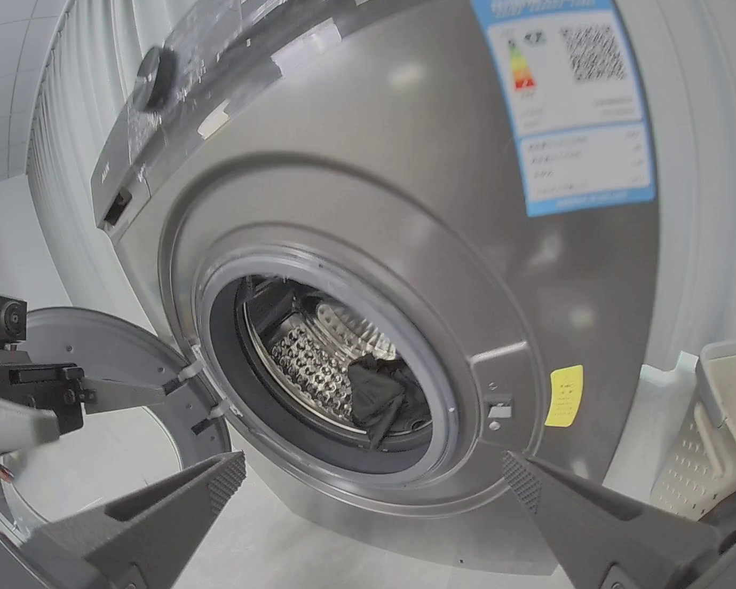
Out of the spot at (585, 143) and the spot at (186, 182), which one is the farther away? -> The spot at (186, 182).
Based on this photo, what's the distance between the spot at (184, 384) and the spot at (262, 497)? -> 557 mm.
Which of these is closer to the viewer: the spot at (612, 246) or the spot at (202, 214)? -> The spot at (612, 246).
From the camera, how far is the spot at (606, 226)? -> 110 mm.
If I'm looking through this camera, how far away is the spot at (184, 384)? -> 335 mm.
